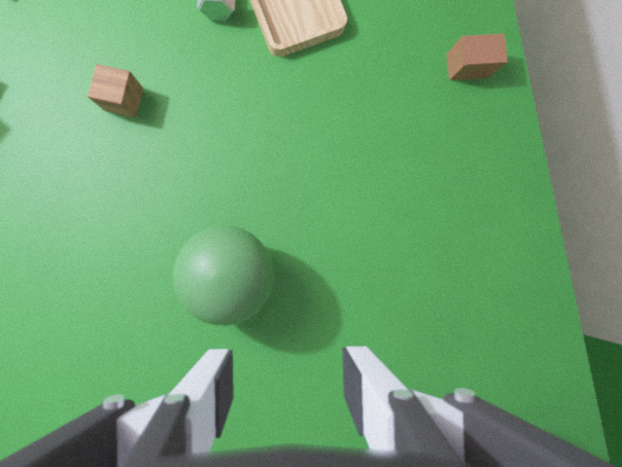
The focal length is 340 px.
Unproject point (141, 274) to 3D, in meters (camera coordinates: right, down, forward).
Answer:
(-0.131, 0.032, 0.252)

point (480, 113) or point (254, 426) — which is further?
point (480, 113)

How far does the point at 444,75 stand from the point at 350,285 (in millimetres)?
186

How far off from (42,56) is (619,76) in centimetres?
74.9

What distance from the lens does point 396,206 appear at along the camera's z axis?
276 millimetres

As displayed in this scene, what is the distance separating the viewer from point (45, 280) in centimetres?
24.5

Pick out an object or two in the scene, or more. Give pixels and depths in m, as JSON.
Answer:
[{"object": "block", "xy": [116, 90], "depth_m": 0.234}, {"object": "ball", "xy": [223, 275], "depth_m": 0.194}]

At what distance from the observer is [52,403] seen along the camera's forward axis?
240 millimetres

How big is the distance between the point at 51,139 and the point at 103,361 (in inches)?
6.96

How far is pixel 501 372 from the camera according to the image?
27.7 centimetres

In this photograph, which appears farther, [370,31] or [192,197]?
[370,31]

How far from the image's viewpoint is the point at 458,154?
0.284 m

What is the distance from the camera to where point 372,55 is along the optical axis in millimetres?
282

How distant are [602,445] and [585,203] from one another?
19.70 inches

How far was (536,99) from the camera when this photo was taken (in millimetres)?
714

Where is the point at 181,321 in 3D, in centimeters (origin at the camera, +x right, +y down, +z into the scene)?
(-10.0, 6.8, 25.4)

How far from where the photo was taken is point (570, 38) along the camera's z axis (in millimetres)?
624

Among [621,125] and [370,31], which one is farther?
[621,125]
